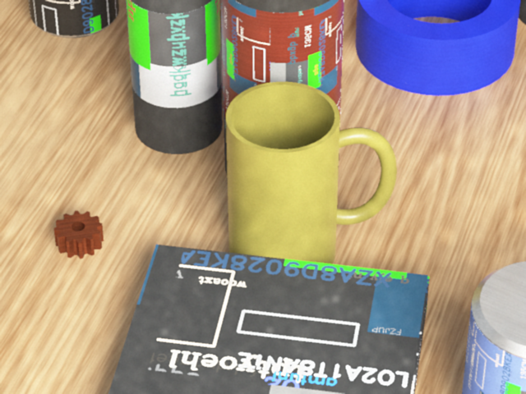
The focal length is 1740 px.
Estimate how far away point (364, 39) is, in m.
1.23
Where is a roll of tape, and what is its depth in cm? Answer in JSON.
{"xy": [436, 46], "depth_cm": 118.9}
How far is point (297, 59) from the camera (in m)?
1.06
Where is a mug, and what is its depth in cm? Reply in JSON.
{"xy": [292, 181], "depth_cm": 101.5}
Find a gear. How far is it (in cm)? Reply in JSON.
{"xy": [79, 234], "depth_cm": 109.0}
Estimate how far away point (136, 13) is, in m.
1.11
